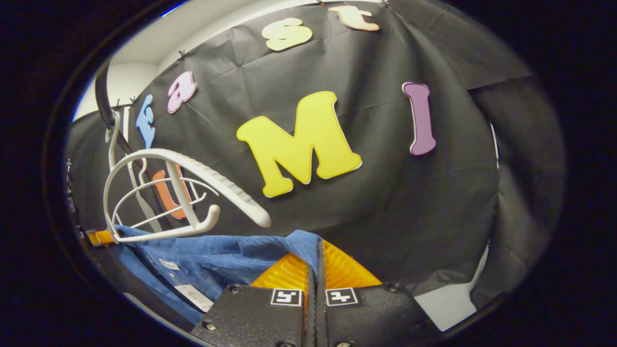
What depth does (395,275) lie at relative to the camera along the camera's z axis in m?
0.545

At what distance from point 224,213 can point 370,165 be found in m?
0.552

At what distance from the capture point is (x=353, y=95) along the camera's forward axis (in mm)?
466

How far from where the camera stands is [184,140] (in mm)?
555

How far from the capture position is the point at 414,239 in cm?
51.5

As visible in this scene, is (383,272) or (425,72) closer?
(425,72)

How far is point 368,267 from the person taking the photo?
0.539 meters

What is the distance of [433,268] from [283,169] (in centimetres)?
88.6

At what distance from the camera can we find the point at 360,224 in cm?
51.5

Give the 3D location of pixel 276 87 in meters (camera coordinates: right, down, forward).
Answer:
(-0.108, -0.328, 0.490)

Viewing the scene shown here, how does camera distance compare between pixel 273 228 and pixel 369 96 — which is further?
pixel 273 228

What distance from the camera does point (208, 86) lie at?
1.679 feet

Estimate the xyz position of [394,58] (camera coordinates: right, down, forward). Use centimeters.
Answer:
(31.6, -49.2, 42.5)

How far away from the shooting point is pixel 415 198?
1.628ft

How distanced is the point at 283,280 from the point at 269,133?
479 mm

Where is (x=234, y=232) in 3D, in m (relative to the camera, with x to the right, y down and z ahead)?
(-0.292, 0.259, 0.577)

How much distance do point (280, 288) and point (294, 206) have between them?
46.0cm

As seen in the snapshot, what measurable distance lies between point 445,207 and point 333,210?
17.98 inches

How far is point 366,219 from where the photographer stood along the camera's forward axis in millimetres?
513

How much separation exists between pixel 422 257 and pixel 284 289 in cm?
76.8
